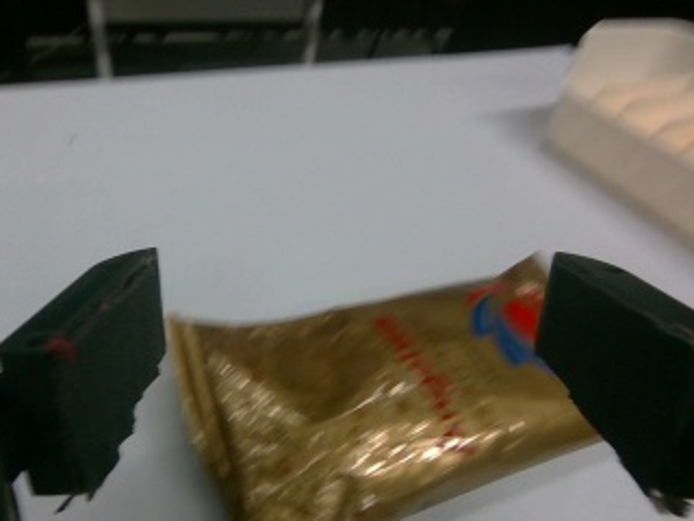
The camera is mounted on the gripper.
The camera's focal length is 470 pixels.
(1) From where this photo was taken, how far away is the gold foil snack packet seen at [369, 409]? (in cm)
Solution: ~16.7 cm
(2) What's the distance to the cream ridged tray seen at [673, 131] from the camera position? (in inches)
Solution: ~13.3 in
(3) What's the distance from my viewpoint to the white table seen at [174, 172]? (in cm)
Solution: ~29.0 cm
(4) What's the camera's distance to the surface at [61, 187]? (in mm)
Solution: ~258 mm
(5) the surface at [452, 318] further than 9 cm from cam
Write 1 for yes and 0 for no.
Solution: 1
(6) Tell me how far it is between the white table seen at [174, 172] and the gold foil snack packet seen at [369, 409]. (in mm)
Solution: ~201 mm
